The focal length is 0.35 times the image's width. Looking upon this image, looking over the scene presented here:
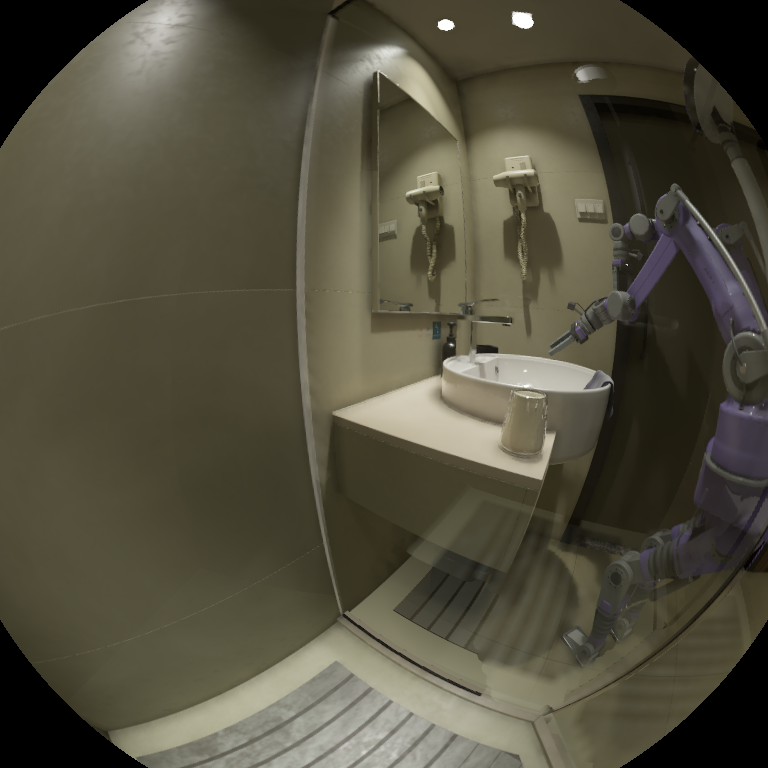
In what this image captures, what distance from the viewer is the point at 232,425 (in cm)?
40.1

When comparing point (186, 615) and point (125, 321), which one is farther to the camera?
point (186, 615)

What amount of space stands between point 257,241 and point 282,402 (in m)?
0.290

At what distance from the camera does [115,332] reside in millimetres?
232

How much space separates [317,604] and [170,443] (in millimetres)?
661

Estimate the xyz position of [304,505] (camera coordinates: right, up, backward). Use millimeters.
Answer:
(-177, -270, -545)

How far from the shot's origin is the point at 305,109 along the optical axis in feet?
1.133

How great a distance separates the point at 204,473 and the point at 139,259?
346mm

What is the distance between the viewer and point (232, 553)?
0.408 m

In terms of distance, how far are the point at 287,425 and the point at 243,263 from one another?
0.302 metres

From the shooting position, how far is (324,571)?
24.50 inches

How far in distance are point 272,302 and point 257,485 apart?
33.5 cm

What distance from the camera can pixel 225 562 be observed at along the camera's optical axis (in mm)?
394

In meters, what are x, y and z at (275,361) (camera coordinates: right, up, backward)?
(-0.191, 0.040, -0.450)

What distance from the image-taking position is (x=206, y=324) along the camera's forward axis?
342 millimetres

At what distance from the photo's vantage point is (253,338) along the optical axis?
41.0 cm

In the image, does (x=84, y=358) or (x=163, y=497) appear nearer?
(x=84, y=358)

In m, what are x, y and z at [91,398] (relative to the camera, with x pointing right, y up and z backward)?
(-0.394, -0.020, -0.212)

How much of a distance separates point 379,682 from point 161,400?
95.8 cm

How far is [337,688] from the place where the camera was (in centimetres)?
43.3

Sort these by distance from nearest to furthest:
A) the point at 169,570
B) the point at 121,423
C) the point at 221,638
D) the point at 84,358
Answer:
the point at 84,358 → the point at 121,423 → the point at 169,570 → the point at 221,638

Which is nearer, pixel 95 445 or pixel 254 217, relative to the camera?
pixel 95 445

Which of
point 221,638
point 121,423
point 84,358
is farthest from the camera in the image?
point 221,638
